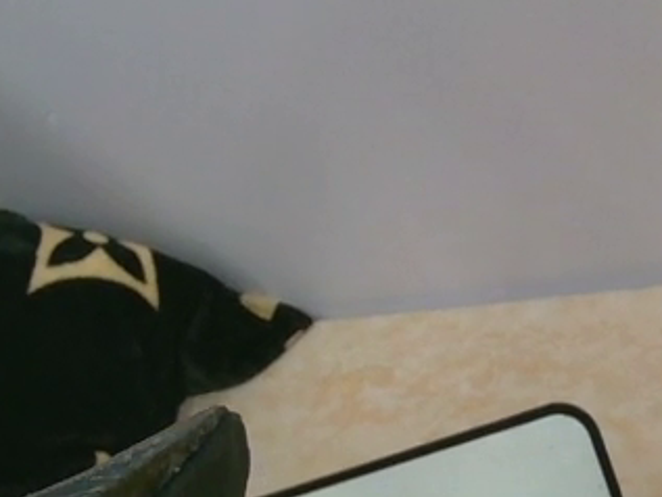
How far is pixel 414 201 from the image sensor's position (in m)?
0.793

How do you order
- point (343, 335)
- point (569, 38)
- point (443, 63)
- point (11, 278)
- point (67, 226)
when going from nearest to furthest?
point (569, 38) < point (443, 63) < point (11, 278) < point (343, 335) < point (67, 226)

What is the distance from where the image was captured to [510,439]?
1.432 ft

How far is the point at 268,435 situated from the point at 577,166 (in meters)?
0.357

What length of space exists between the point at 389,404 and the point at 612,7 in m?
0.376

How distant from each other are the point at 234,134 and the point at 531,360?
0.316 m

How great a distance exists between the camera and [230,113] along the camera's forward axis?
79.8 centimetres

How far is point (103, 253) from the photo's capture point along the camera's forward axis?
85.3cm

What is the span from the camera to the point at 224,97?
78.7 centimetres

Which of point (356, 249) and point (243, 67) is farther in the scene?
point (356, 249)

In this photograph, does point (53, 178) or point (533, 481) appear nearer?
point (533, 481)

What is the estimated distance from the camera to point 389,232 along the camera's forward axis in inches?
32.51

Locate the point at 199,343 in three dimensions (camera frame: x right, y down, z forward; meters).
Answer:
(-0.117, 0.089, 0.887)

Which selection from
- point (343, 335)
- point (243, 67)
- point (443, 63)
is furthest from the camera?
point (343, 335)

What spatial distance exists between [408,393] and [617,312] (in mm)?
194

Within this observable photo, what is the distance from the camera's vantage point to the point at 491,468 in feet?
1.445

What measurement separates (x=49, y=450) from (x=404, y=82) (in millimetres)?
403

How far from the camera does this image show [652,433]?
0.639 metres

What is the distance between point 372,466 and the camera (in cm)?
46.1

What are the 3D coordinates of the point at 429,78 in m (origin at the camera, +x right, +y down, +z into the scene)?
(0.077, -0.132, 0.712)

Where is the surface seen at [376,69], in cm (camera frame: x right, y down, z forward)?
(3.8, -13.9, 72.3)

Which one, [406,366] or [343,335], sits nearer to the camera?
[406,366]

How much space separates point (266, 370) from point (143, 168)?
0.703ft
